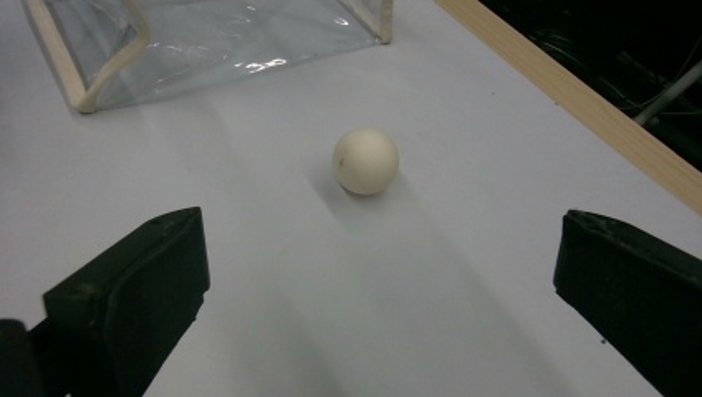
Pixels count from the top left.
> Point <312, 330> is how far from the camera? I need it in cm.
17.5 centimeters, roughly.
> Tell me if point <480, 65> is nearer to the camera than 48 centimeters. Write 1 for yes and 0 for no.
1
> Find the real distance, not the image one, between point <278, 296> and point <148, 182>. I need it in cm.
The distance is about 10.2 centimeters.
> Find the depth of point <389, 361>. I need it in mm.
Approximately 172 millimeters.
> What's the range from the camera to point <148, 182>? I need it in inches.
Around 8.1 inches.
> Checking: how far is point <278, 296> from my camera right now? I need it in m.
The depth is 0.181 meters.
